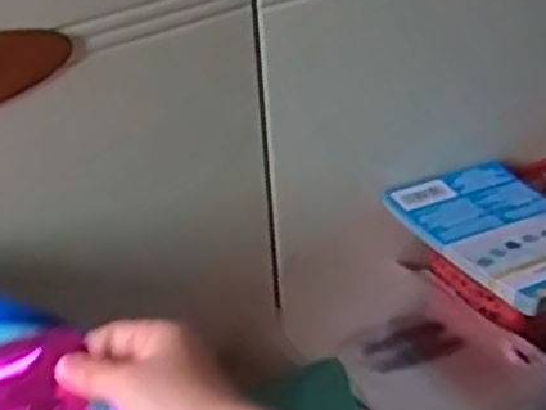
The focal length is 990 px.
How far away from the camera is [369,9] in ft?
3.185

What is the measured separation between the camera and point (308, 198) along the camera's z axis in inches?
34.13

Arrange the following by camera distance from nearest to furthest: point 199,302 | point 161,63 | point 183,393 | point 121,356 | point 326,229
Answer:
1. point 183,393
2. point 121,356
3. point 161,63
4. point 199,302
5. point 326,229

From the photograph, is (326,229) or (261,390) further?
(326,229)

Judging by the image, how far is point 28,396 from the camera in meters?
0.530

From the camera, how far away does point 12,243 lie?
0.704 m

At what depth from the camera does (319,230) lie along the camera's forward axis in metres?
0.874

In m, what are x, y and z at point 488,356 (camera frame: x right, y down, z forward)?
(0.165, 0.116, 0.750)

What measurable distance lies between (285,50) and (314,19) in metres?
0.041

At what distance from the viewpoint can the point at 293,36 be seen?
96.8cm

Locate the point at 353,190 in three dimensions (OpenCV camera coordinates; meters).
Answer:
(0.070, -0.012, 0.859)

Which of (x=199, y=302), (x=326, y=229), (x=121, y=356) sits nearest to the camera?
(x=121, y=356)

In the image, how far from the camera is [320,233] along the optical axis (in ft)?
2.869

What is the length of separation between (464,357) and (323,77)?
0.345 meters

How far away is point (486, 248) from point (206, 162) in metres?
0.220

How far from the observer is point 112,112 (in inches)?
26.76

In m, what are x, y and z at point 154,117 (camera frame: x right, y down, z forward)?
(-0.082, -0.060, 0.690)

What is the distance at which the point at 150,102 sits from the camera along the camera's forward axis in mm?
685

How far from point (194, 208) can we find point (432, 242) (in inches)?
7.36

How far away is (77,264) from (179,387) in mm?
255

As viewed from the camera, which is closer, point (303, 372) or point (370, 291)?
point (303, 372)
